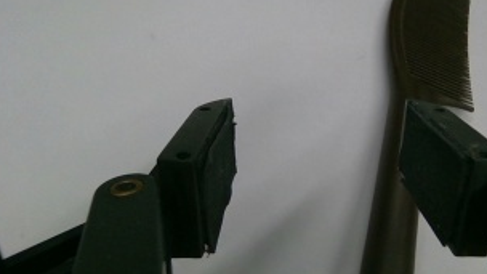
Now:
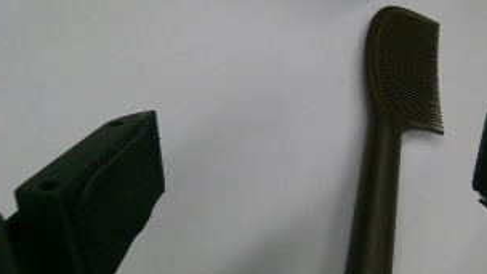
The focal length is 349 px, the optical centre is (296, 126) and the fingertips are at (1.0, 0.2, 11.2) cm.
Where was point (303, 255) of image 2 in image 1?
[320, 234]
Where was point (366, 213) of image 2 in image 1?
[388, 191]
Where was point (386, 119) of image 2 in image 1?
[411, 93]
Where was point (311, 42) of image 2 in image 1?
[332, 14]
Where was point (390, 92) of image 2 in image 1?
[417, 66]
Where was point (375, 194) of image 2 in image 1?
[398, 171]
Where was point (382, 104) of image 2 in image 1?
[407, 79]
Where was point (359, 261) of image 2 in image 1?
[379, 242]
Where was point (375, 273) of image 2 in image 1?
[396, 255]
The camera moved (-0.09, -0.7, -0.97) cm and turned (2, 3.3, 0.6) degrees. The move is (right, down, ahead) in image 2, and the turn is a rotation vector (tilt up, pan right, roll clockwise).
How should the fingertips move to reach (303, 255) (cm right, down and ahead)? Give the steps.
Match in image 1: (320, 234)
Lens distortion: small
Without the rotation = (320, 234) rotated by (-2, -3.3, -0.6) degrees = (301, 247)
Parallax in y = 247 − 255 = -8 px, too small to triangulate
Estimated depth ≈ 15.3 cm
Right of the camera = (x − centre x) × depth / focal length = (303 − 296) × 15.3 / 349 = 0.3 cm
Down from the camera = (y − centre y) × depth / focal length = (255 − 126) × 15.3 / 349 = 5.7 cm
From the fingertips = (right, down, depth) − fingertips = (0.3, 5.7, 15.3) − (1.0, 0.2, 11.2) = (-0.7, 5.5, 4.1) cm
Between the fingers? no
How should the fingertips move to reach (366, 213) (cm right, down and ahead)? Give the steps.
Match in image 1: (388, 191)
Lens distortion: small, but there's too little parallax to triangulate reliably
Estimated depth ≈ 15.1 cm
Right of the camera = (x − centre x) × depth / focal length = (366 − 296) × 15.1 / 349 = 3.0 cm
Down from the camera = (y − centre y) × depth / focal length = (213 − 126) × 15.1 / 349 = 3.8 cm
From the fingertips = (right, down, depth) − fingertips = (3.0, 3.8, 15.1) − (1.0, 0.2, 11.2) = (2.0, 3.6, 3.9) cm
Between the fingers? no
